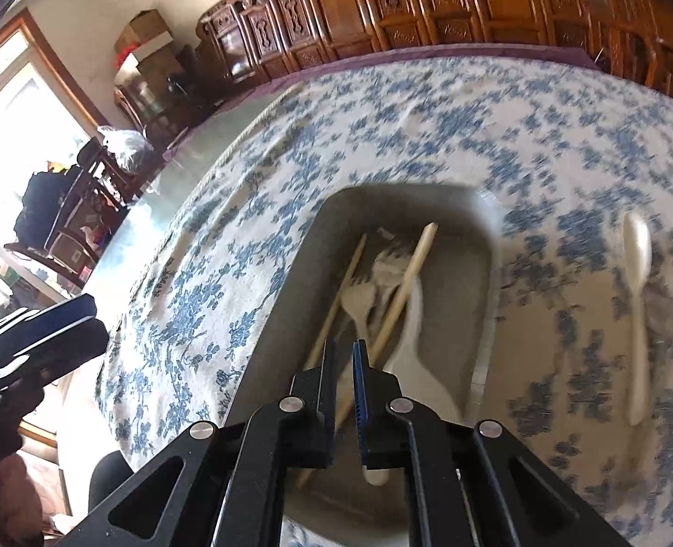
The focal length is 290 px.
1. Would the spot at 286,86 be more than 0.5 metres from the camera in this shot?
yep
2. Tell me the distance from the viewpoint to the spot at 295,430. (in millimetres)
approximately 72 millimetres
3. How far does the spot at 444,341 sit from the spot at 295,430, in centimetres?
approximately 12.7 centimetres
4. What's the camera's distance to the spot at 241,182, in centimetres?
approximately 37.9 centimetres
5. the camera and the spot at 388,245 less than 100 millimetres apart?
nope
